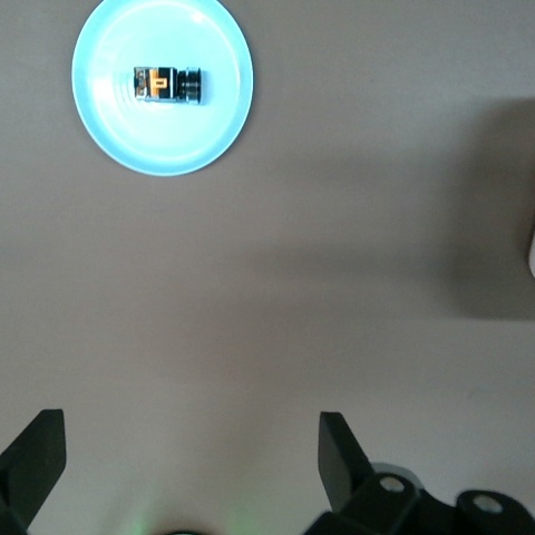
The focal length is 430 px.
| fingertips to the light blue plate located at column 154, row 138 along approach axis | 324 millimetres. |
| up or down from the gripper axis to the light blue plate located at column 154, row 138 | Up. |
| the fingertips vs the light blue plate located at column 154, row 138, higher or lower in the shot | Lower. |
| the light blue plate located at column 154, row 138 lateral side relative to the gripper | Left. |
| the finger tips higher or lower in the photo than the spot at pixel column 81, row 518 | Higher. |
